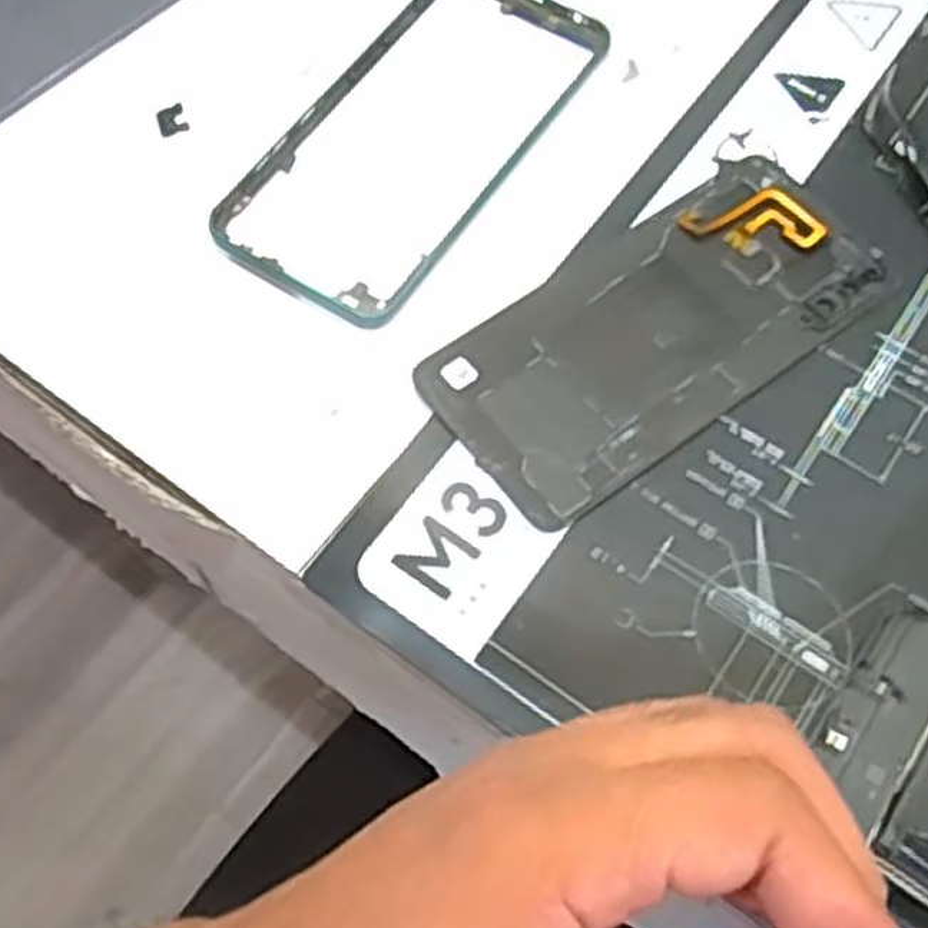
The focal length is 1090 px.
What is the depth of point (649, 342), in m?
0.34
